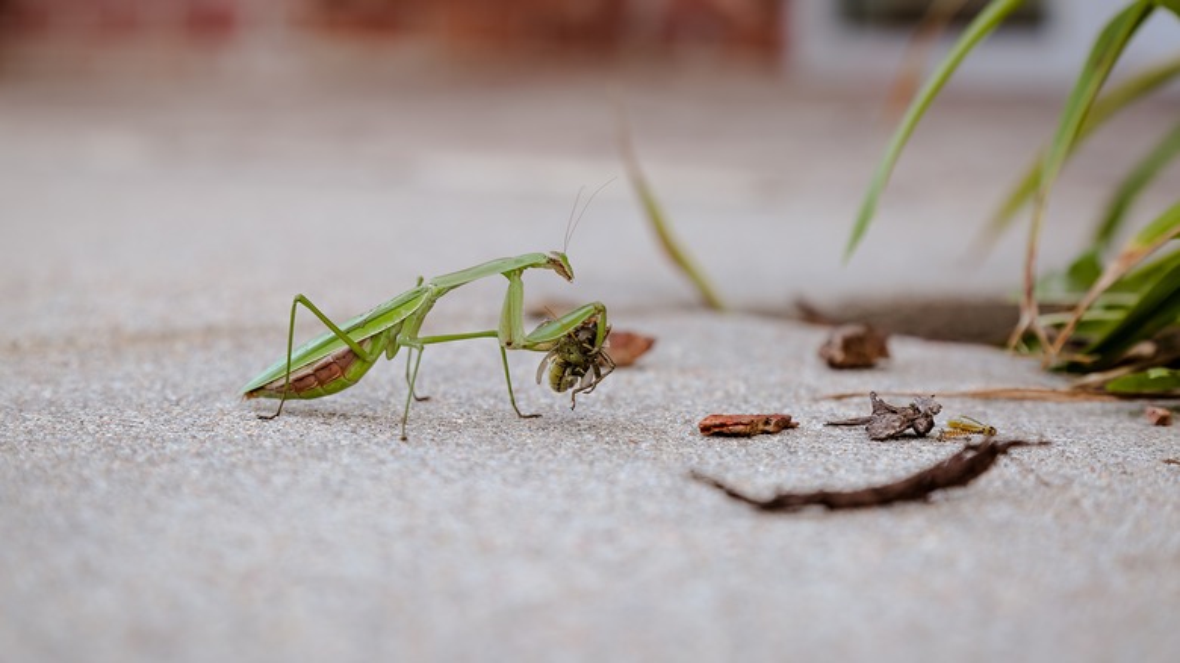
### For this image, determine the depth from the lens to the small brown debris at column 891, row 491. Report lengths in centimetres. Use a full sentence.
In this image, the depth of the small brown debris at column 891, row 491 is roughly 36.2 centimetres.

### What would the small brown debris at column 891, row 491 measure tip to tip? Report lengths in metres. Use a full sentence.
Judging from the image, the small brown debris at column 891, row 491 is about 0.065 metres long.

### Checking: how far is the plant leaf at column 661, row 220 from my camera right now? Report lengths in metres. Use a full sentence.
The plant leaf at column 661, row 220 is at a depth of 0.582 metres.

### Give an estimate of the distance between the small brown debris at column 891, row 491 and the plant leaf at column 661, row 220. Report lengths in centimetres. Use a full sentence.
The direct distance between the small brown debris at column 891, row 491 and the plant leaf at column 661, row 220 works out to 23.1 centimetres.

